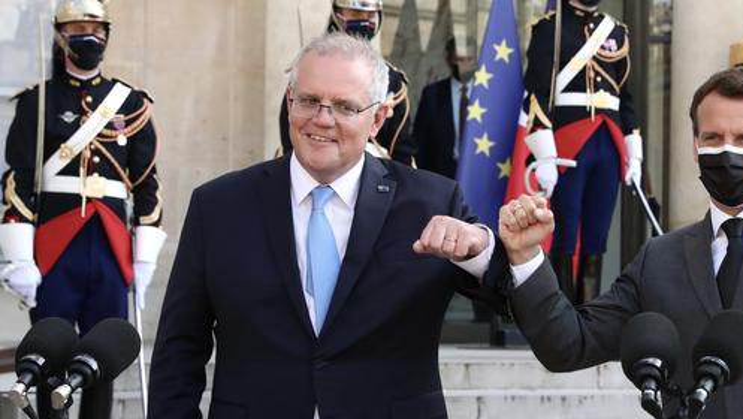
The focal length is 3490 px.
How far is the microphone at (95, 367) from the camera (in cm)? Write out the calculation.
Opposite edges: (51, 405), (135, 327)
True size across the line of sight ≈ 21.6 cm
Apparent size = √((135 - 51)² + (405 - 327)²) = 115 px
Depth = focal length · true size / apparent size = 3490 · 21.6 / 115 = 655.5 cm
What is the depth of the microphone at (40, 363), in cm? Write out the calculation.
Opposite edges: (68, 322), (16, 406)
True size across the line of sight ≈ 18.5 cm
Apparent size = √((68 - 16)² + (406 - 322)²) = 99 px
Depth = focal length · true size / apparent size = 3490 · 18.5 / 99 = 652.2 cm
